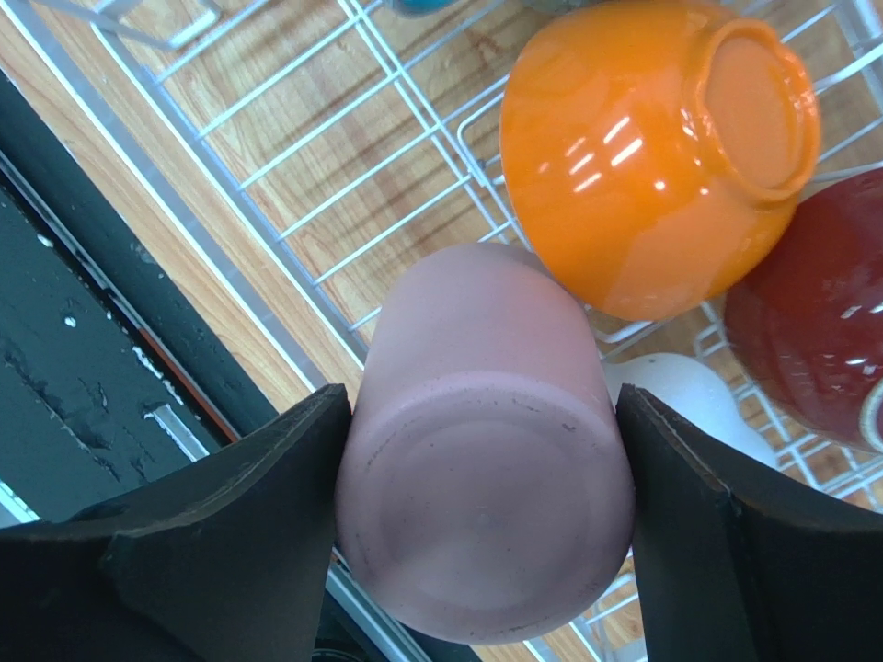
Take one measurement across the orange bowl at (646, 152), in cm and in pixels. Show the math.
True span ≈ 9.8 cm
Edges: (502, 160), (818, 160)
Span in the image = 818 − 502 = 316 px
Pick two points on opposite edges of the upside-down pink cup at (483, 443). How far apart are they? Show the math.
True span ≈ 5.6 cm
Edges: (353, 413), (632, 479)
Span in the image = √((632 − 353)² + (479 − 413)²) = 287 px
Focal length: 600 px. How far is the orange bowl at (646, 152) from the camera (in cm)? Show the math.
Distance = focal length × true span ÷ span in the image = 600 × 9.8 ÷ 316 = 18.6 cm
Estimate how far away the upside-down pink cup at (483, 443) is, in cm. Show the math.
Distance = focal length × true span ÷ span in the image = 600 × 5.6 ÷ 287 = 11.7 cm
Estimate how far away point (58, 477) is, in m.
0.340
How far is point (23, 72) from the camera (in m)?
0.286
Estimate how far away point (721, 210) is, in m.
0.179
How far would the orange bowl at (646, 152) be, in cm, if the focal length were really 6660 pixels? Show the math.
Distance = focal length × true span ÷ span in the image = 6660 × 9.8 ÷ 316 = 206.5 cm
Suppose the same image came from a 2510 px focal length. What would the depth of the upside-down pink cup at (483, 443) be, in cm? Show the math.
Distance = focal length × true span ÷ span in the image = 2510 × 5.6 ÷ 287 = 49.0 cm
